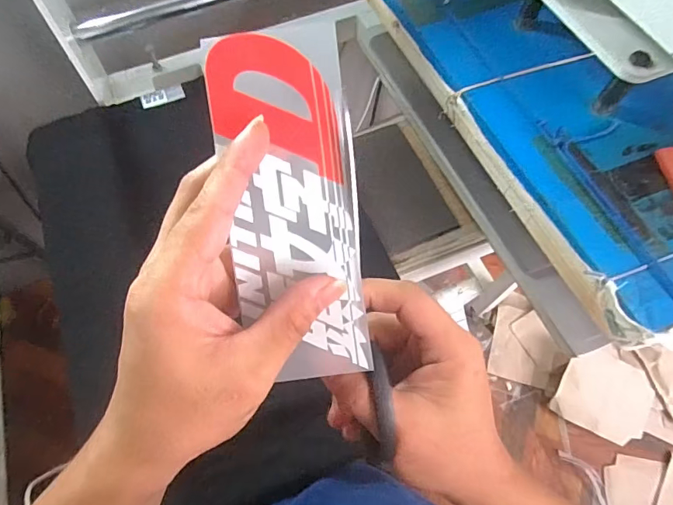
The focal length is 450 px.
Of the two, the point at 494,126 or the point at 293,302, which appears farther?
the point at 494,126

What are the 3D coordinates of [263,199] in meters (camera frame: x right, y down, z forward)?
(-0.034, -0.025, 0.204)

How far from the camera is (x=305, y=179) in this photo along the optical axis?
0.679ft

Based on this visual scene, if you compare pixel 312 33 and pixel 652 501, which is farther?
pixel 652 501

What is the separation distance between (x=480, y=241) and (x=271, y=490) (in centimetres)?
43.3

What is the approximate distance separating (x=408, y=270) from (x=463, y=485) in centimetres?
45.0

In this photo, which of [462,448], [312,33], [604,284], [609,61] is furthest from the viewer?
[312,33]

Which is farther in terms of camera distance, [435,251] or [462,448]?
[435,251]

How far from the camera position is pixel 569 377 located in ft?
4.513

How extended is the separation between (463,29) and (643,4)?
19.7 cm

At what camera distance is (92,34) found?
70.4cm

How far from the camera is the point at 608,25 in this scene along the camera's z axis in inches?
18.63

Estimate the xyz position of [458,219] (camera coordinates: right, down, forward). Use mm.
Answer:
(183, -52, 700)

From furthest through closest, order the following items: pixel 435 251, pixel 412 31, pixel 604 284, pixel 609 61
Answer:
pixel 435 251 > pixel 412 31 > pixel 609 61 > pixel 604 284

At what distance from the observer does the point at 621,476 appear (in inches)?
52.46

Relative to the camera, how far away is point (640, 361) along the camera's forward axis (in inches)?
56.38

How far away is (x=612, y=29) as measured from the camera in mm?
472

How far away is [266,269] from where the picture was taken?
21.2 cm

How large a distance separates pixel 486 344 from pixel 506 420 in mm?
220

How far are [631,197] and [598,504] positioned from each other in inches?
45.97

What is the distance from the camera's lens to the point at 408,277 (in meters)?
0.673

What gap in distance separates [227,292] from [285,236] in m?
0.039

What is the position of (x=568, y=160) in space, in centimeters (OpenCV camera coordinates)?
(24.1, -9.8, 48.8)
